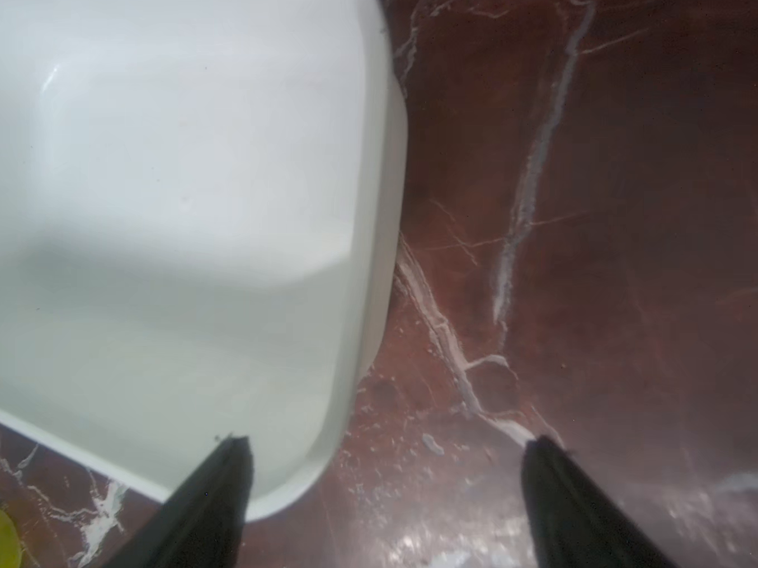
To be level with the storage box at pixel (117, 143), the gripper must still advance 144 millimeters.
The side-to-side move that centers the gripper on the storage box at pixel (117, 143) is 148 millimeters left.
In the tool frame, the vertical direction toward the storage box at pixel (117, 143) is up.
